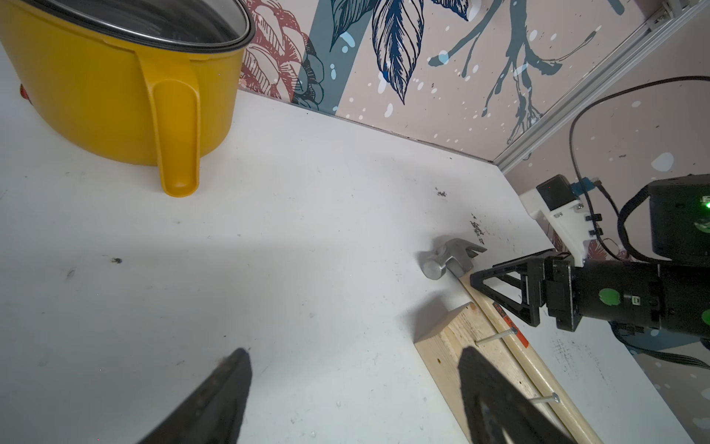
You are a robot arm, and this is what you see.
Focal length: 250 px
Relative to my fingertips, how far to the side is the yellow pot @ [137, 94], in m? Left by 0.153 m
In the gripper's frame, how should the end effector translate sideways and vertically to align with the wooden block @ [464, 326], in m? Right by 0.117 m; down by 0.126 m
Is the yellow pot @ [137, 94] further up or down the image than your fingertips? Up
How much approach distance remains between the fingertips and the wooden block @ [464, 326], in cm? ~12.3 cm
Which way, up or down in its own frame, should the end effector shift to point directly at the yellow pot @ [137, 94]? Up
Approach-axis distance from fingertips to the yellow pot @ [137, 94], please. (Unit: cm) ~13.1 cm
